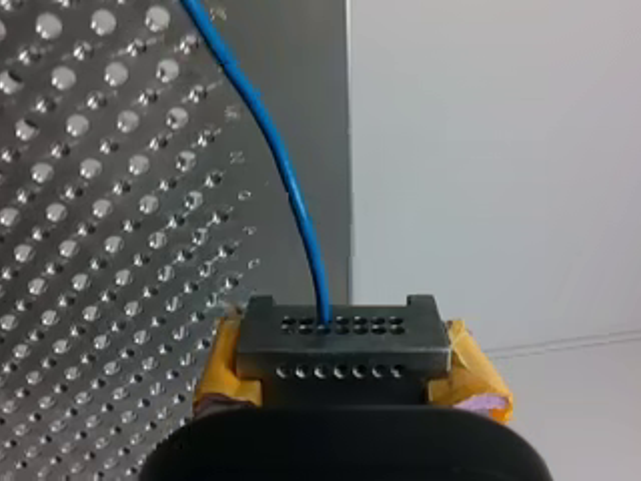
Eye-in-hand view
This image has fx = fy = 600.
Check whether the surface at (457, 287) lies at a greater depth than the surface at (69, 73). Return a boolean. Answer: True
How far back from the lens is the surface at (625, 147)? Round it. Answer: 106cm.
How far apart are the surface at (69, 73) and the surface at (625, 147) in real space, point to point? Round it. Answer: 104cm.
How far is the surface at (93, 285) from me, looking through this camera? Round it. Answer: 30cm.
